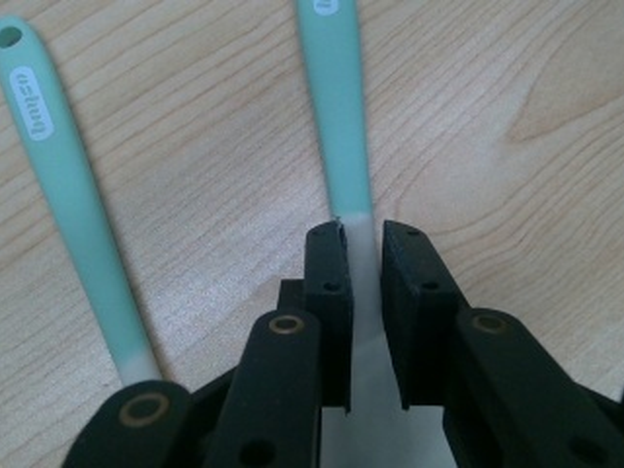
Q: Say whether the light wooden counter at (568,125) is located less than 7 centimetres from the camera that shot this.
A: no
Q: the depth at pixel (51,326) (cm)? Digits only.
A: 11.3
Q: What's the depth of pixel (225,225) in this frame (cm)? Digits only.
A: 11.7
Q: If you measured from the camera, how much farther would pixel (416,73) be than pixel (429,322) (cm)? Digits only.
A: 5.1
